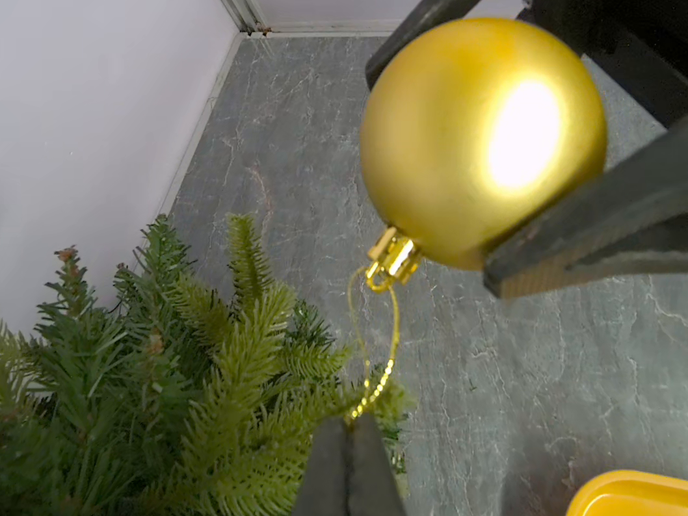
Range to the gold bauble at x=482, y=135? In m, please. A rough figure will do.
0.08 metres
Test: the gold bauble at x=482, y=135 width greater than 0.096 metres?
no
